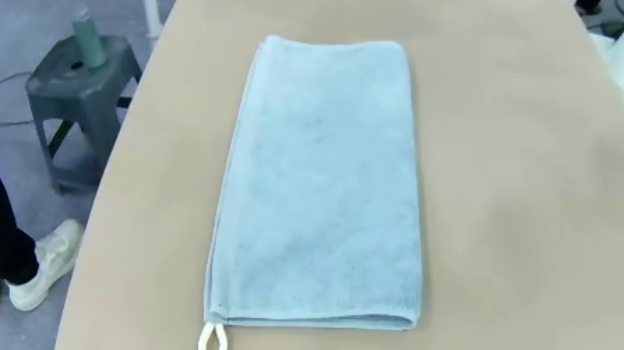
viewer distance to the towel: 44.5 cm
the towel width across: 17.9 cm
